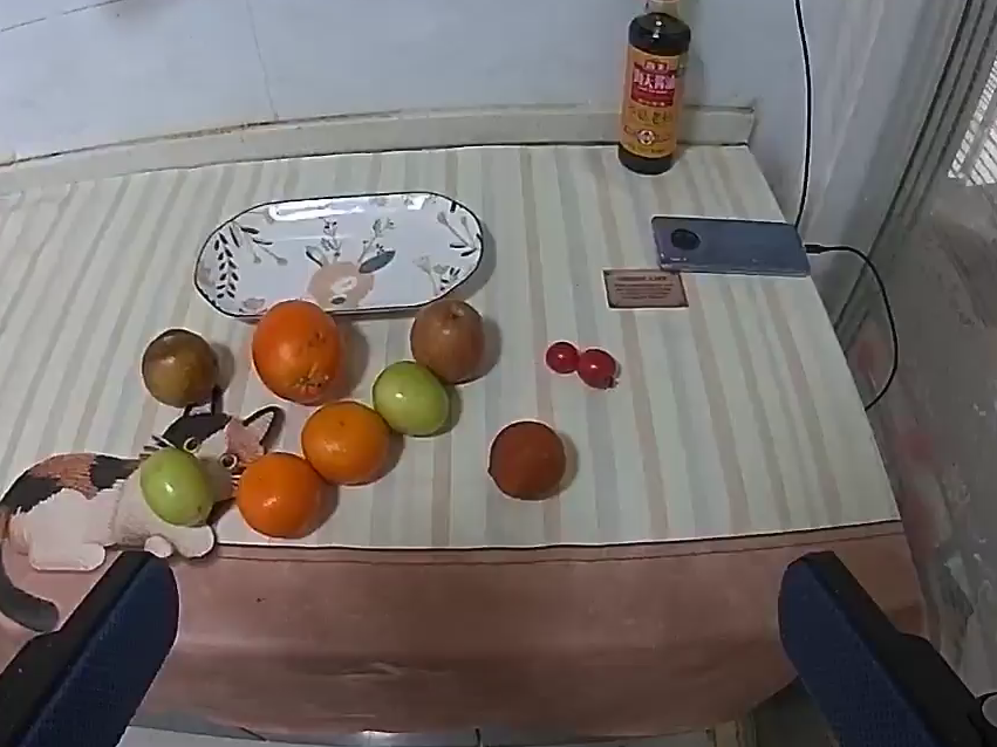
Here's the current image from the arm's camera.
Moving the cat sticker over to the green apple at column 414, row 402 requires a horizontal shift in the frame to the right.
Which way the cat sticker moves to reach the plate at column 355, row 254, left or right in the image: right.
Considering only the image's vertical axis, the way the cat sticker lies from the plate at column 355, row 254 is down.
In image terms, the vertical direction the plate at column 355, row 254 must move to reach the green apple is down.
